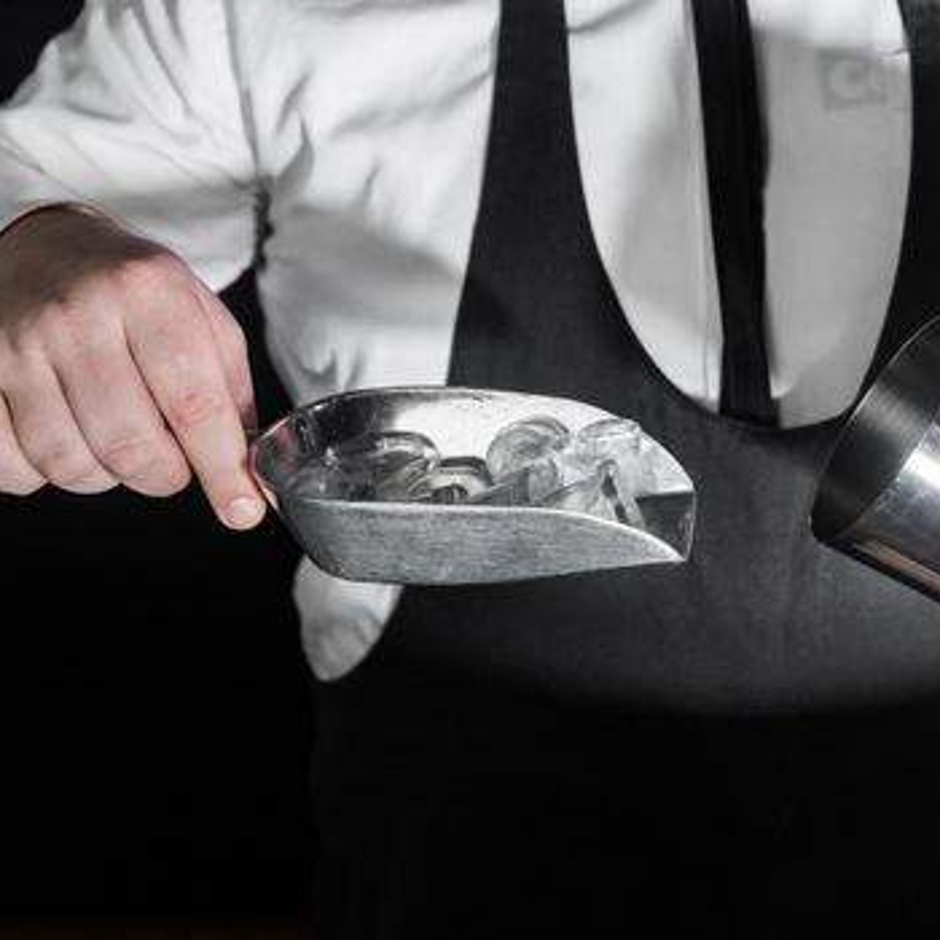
Is the surface at (527, 251) farther from the camera than the metal ice scoop at (460, 527), or is it the other way around? -> Checking the surface at (527, 251) against the metal ice scoop at (460, 527), the farther from the camera turns out to be the surface at (527, 251).
What's the camera depth reading for the surface at (55, 447)? -> The distance between the lens and the surface at (55, 447) is 30.2 inches.
I'd like to know the distance between the metal ice scoop at (460, 527) and the surface at (436, 694). -> distance from the metal ice scoop at (460, 527) to the surface at (436, 694) is roughly 9.7 inches
What's the distance to the surface at (562, 777) from the camera position? -> The z-distance from the camera to the surface at (562, 777) is 37.9 inches.
In the actual world, the surface at (55, 447) is how far from the surface at (562, 777)? -> Going straight from the surface at (55, 447) to the surface at (562, 777) covers 11.3 inches.
Report the depth value at the surface at (436, 694). -> The camera's distance to the surface at (436, 694) comes out to 37.9 inches.
